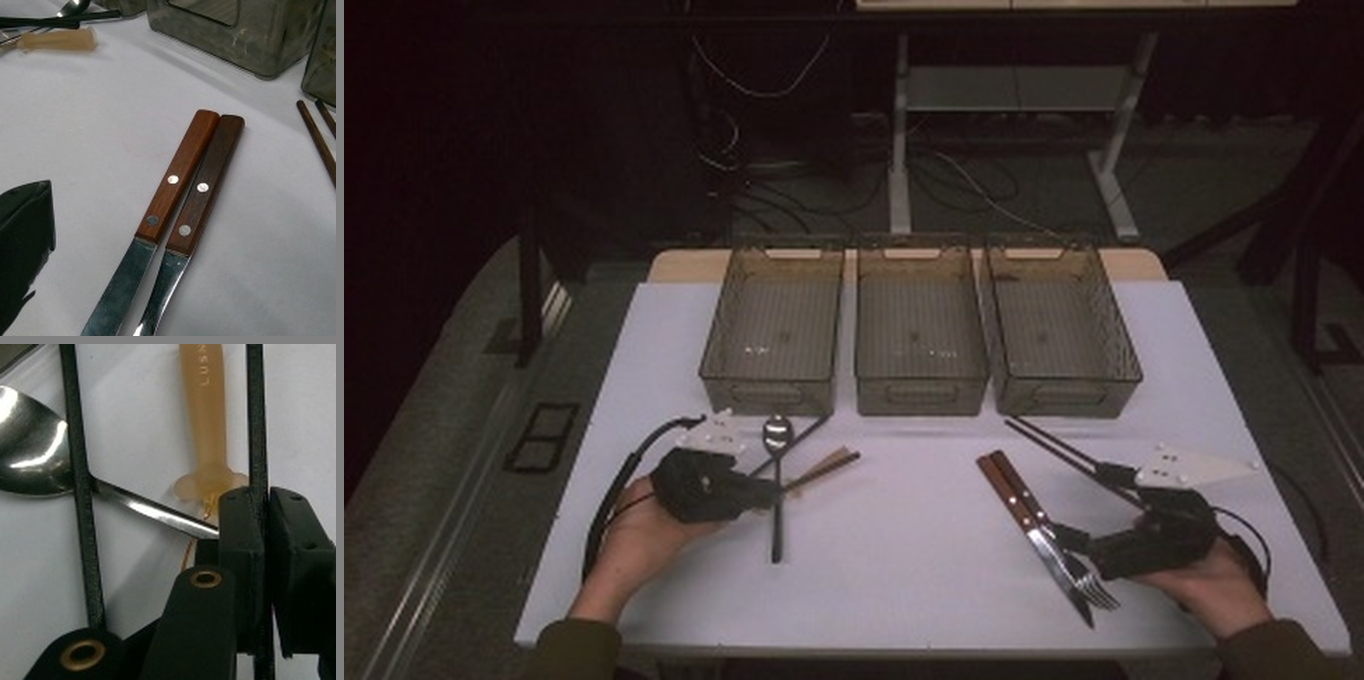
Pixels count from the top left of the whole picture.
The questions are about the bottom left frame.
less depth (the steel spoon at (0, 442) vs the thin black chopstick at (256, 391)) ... thin black chopstick
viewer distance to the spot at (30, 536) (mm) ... 136
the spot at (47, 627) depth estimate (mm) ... 125
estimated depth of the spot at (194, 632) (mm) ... 59
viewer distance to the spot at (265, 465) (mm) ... 104
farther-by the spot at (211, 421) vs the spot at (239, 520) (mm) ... 53
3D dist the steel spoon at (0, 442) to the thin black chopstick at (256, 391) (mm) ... 87
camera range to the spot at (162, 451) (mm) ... 149
